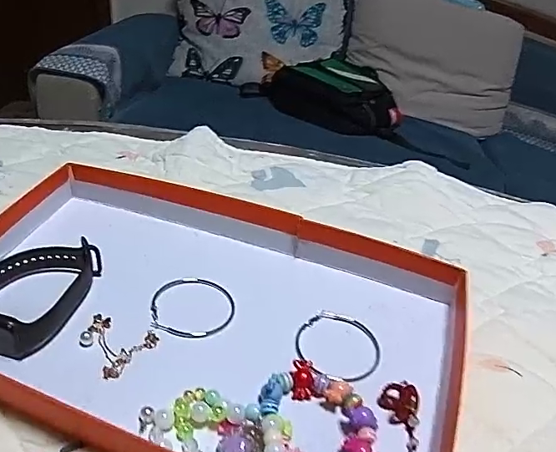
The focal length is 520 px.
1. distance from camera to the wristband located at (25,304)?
Roughly 283 millimetres.
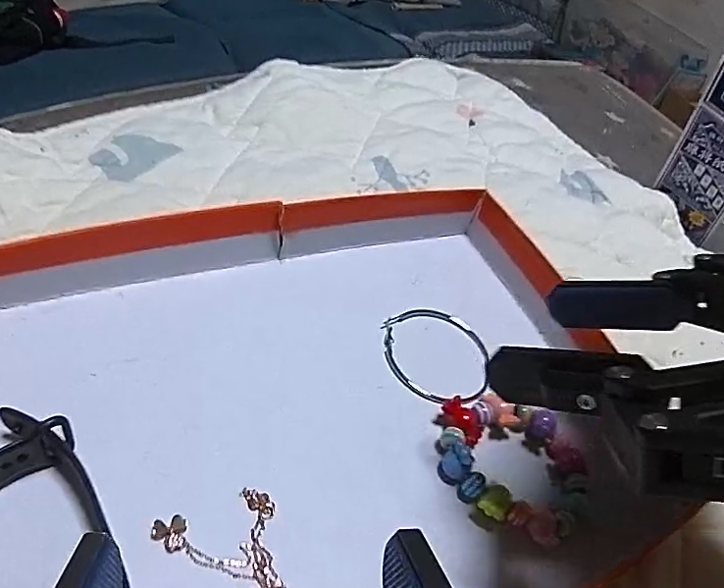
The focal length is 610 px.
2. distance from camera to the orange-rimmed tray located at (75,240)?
Roughly 215 millimetres.
